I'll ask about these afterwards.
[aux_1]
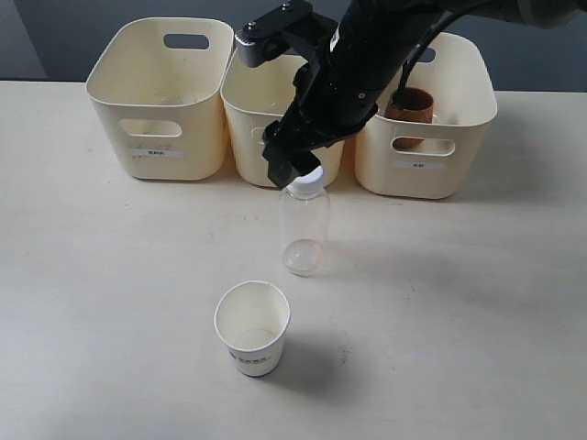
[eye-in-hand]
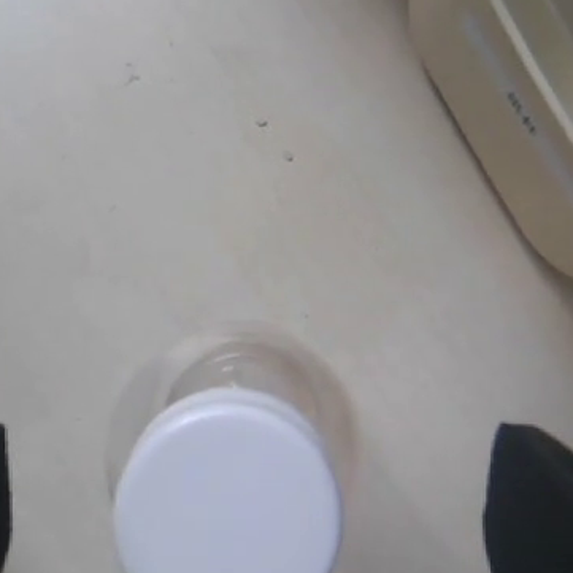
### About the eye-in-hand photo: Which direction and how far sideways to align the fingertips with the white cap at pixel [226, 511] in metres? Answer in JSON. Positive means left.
{"left_m": 0.004}

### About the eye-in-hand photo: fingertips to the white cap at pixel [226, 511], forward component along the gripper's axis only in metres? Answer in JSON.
{"answer_m": 0.006}

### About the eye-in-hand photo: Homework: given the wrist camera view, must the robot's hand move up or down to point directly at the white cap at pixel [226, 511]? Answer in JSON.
{"answer": "down"}

